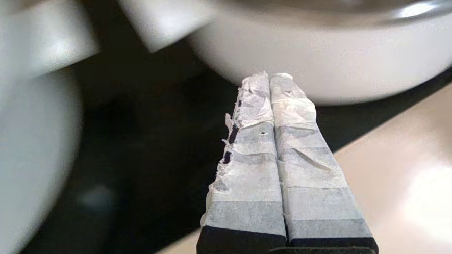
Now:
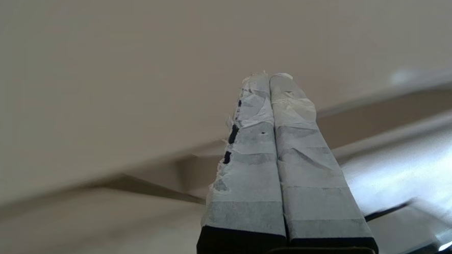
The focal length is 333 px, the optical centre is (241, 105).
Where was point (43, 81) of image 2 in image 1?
out of view
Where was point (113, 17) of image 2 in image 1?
out of view
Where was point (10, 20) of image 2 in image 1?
out of view
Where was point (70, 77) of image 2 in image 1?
out of view
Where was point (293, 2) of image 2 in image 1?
out of view
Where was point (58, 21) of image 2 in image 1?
out of view
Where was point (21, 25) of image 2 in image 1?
out of view
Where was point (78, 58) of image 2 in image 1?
out of view
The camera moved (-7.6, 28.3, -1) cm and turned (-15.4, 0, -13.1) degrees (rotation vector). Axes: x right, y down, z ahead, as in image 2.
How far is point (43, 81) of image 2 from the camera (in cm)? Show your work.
Same point in image 1: out of view, so can't triangulate
Depth ≈ 21.5 cm
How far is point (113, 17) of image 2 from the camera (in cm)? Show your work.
Same point in image 1: out of view, so can't triangulate
Depth ≈ 22.8 cm
